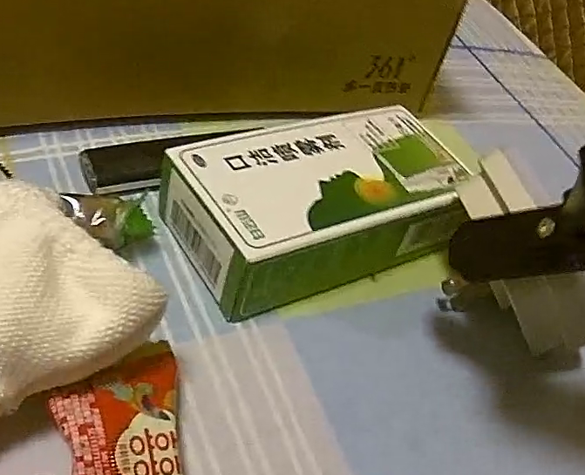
What's the distance to the point at (409, 23) from the camera position (m)? Answer in JSON.

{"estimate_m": 0.283}

farther from camera: the point at (302, 336) or the point at (540, 219)? Answer in JSON.

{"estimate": "point at (302, 336)"}

How far back from the lens is the point at (175, 301) (m)? Answer in JSON.

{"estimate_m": 0.212}

